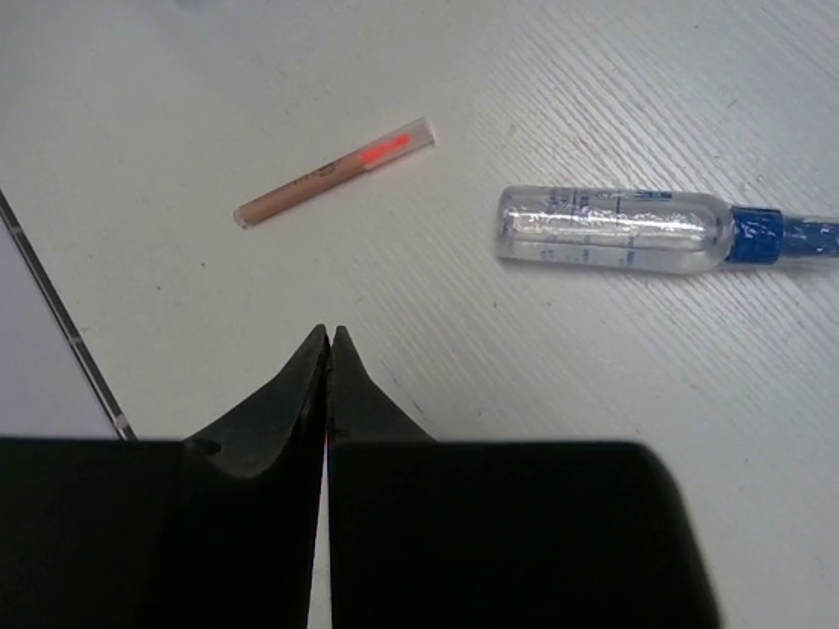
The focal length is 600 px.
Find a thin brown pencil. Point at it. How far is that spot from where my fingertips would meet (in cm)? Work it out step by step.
Where the fingertips would meet: at (329, 340), depth ≈ 14.9 cm
Thin brown pencil: at (417, 135), depth ≈ 30.1 cm
Ahead = object depth - fingertip depth = 30.1 - 14.9 = 15.2 cm
Right of the fingertips ≈ 3.8 cm
Down from the fingertips ≈ -8.7 cm
Distance = √(ahead² + right² + down²) = √(15.2² + 3.8² + (-8.7)²) = 17.9 cm
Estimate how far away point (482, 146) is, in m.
0.293
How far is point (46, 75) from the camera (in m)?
0.411
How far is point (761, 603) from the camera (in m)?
0.235
